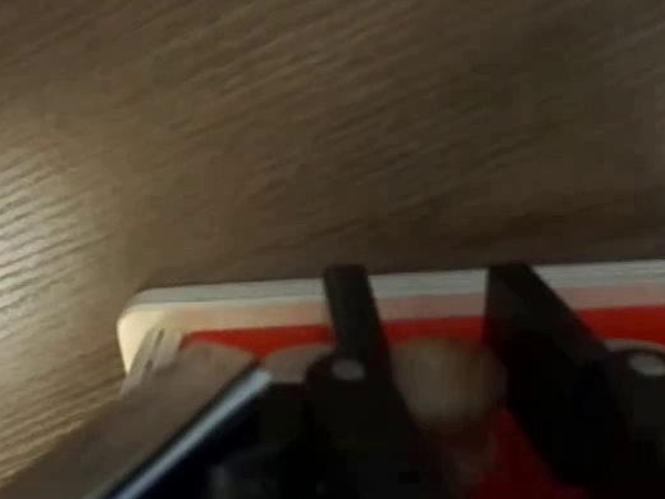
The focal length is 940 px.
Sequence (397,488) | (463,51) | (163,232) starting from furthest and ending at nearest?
(163,232) → (463,51) → (397,488)

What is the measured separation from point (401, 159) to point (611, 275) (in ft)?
0.169

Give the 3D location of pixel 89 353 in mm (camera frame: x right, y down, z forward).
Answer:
(-63, 27, 241)

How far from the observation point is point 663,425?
0.358 ft

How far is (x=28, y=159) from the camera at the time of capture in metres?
0.215

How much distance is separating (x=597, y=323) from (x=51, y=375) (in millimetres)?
140

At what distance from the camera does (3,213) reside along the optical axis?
0.223 metres

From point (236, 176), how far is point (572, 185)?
7.4 centimetres

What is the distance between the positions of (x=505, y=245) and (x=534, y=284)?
0.056 metres

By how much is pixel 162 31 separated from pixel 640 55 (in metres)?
0.098

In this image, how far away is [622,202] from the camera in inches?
8.12

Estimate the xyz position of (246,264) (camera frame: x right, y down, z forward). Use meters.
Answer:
(-0.021, 0.004, 0.223)

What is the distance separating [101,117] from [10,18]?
0.093 feet

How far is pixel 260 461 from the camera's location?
0.112 meters

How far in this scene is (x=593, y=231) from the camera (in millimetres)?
210

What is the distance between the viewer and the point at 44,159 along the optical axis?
21.5cm

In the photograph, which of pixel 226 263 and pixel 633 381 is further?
pixel 226 263

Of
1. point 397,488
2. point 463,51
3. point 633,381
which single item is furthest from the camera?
point 463,51

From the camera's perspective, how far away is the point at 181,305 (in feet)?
0.707

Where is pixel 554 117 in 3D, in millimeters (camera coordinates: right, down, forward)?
(46, -28, 199)

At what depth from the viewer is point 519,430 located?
14.5 cm

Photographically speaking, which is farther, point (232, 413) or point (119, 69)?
point (119, 69)

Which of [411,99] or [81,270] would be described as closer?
[411,99]
